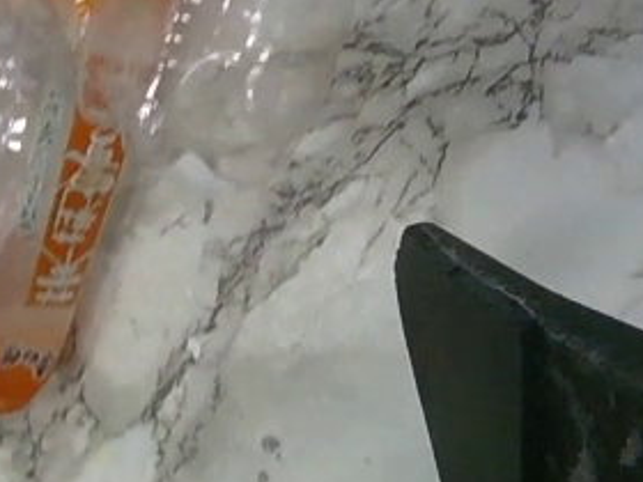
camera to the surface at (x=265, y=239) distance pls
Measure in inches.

roughly 10.7 in

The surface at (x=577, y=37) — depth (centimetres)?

roughly 22.8 cm

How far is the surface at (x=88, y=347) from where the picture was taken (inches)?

roughly 12.1 in

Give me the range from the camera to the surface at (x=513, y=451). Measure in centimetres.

roughly 10.9 cm

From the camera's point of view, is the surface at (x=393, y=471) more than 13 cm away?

yes

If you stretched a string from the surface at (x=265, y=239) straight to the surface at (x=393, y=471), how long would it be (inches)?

roughly 2.9 in

